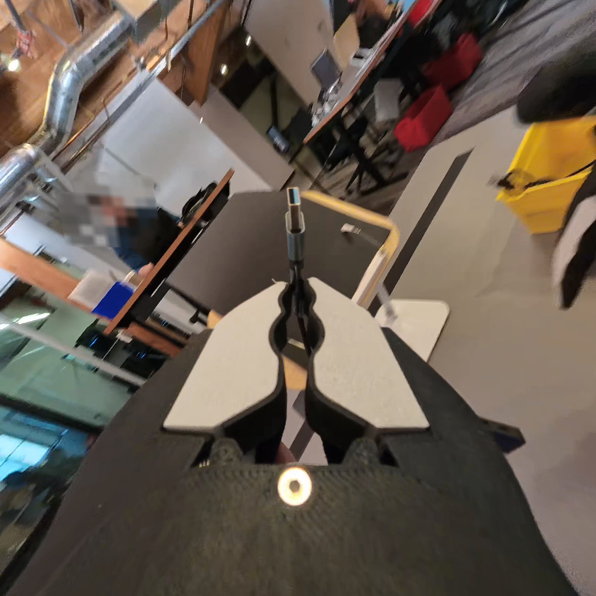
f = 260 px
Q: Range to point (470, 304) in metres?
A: ~0.46 m
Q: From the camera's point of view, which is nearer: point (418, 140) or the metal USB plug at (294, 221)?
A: The metal USB plug at (294, 221)
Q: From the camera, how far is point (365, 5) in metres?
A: ~3.37 m
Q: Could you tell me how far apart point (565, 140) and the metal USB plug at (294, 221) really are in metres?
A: ~0.65 m
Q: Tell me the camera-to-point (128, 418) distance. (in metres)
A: ~0.06 m
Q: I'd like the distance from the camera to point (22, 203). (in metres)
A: ~3.11 m
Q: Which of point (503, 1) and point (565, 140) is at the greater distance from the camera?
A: Point (503, 1)
